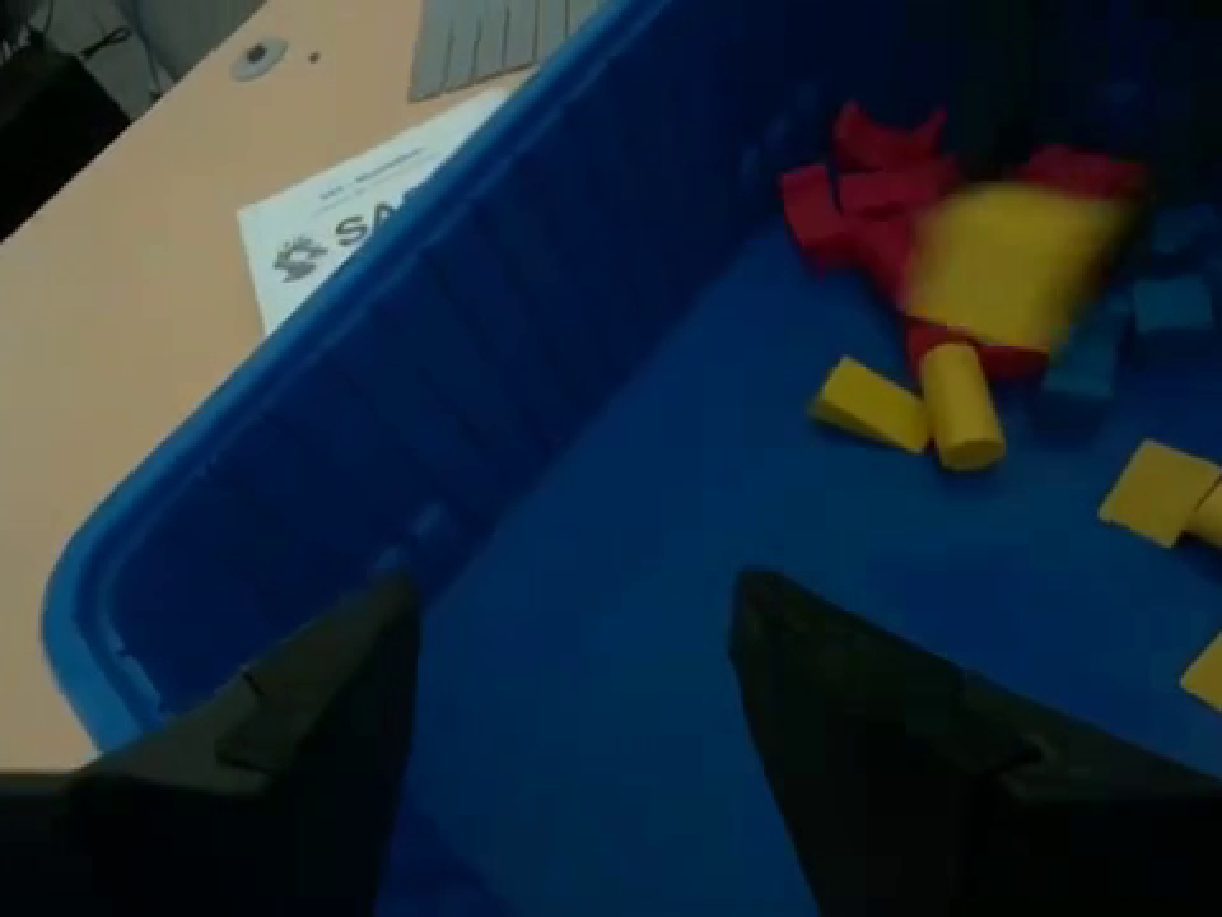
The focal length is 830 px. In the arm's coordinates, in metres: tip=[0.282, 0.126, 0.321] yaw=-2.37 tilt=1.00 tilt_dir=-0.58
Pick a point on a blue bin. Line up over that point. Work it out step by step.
Blue bin: at (512, 424)
Spot straight below the gripper: (762, 911)
Error right in the image ≈ -0.090 m
Error up in the image ≈ 0.236 m
Image right, in the arm's axes = (cos(yaw), sin(yaw)) = (cos(-2.37), sin(-2.37)) = (-0.717, -0.697)
Image up, in the arm's axes = (-sin(yaw), cos(yaw)) = (0.697, -0.717)
Move = error right * image right + error up * image up = -0.090 * (-0.717, -0.697) + 0.236 * (0.697, -0.717) = (0.229, -0.106) m
Goal = tip + move = (0.282, 0.126) + (0.229, -0.106) = (0.511, 0.020) m
Distance to move = sqrt(0.229^2 + (-0.106)^2) = 0.252 m
Lined up before the move (within 0.02 m)? 0.252 >= 0.02, so no
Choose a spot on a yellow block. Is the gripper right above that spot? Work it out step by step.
Yellow block: at (1169, 480)
Spot straight below the gripper: (762, 911)
Error right in the image ≈ 0.206 m
Error up in the image ≈ 0.158 m
Image right, in the arm's axes = (cos(yaw), sin(yaw)) = (cos(-2.37), sin(-2.37)) = (-0.717, -0.697)
Image up, in the arm's axes = (-sin(yaw), cos(yaw)) = (0.697, -0.717)
Move = error right * image right + error up * image up = 0.206 * (-0.717, -0.697) + 0.158 * (0.697, -0.717) = (-0.038, -0.257) m
Goal = tip + move = (0.282, 0.126) + (-0.038, -0.257) = (0.244, -0.131) m
Distance to move = sqrt((-0.038)^2 + (-0.257)^2) = 0.260 m
Lined up (within 0.02 m)? 0.260 >= 0.02, so no
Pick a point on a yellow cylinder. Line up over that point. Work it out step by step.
Yellow cylinder: at (971, 447)
Spot straight below the gripper: (762, 911)
Error right in the image ≈ 0.135 m
Error up in the image ≈ 0.191 m
Image right, in the arm's axes = (cos(yaw), sin(yaw)) = (cos(-2.37), sin(-2.37)) = (-0.717, -0.697)
Image up, in the arm's axes = (-sin(yaw), cos(yaw)) = (0.697, -0.717)
Move = error right * image right + error up * image up = 0.135 * (-0.717, -0.697) + 0.191 * (0.697, -0.717) = (0.036, -0.231) m
Goal = tip + move = (0.282, 0.126) + (0.036, -0.231) = (0.318, -0.105) m
Distance to move = sqrt(0.036^2 + (-0.231)^2) = 0.234 m
Lined up before the move (within 0.02 m)? 0.234 >= 0.02, so no
